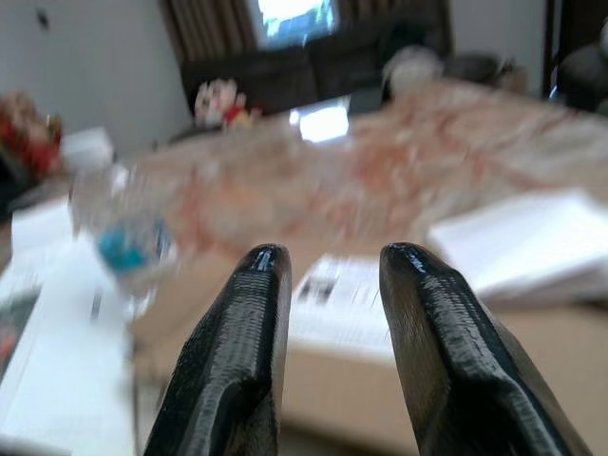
Question: Depth check: which is nearer the camera, the spot at pixel (54,407) or the spot at pixel (172,260)?
Answer: the spot at pixel (54,407)

Question: The spot at pixel (480,318) is how far from the camera?
Answer: 6.3 cm

Question: Depth of the spot at pixel (233,171) from the viewer?
Answer: 61.8 cm

Question: I wonder if the spot at pixel (184,291) is further away from the camera than the spot at pixel (399,162).
Answer: no

Question: Checking: how far is the spot at pixel (139,364) from my camera right now?
Answer: 24.1 cm

Question: Between the spot at pixel (480,318) and the spot at pixel (139,364), how far is it?
Answer: 23.4 cm

Question: Distance, the spot at pixel (233,171) to the spot at pixel (399,162)?
Answer: 27.3 cm

